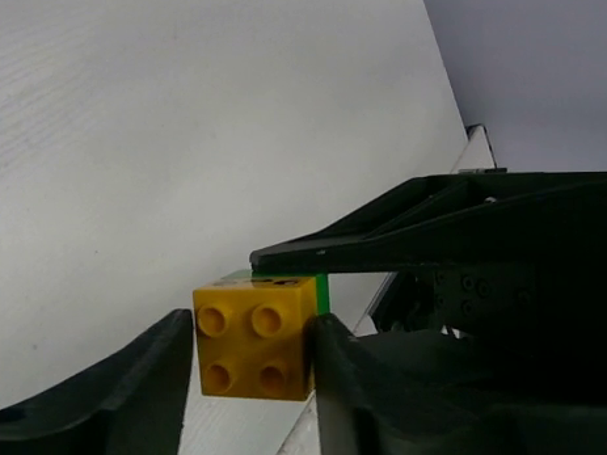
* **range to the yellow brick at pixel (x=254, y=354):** 0.14 metres.
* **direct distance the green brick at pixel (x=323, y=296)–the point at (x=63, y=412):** 0.10 metres.
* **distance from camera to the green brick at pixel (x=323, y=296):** 0.16 metres.
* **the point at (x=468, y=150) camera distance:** 0.72 metres.
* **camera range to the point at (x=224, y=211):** 0.36 metres.
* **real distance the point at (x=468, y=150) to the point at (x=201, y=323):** 0.64 metres.
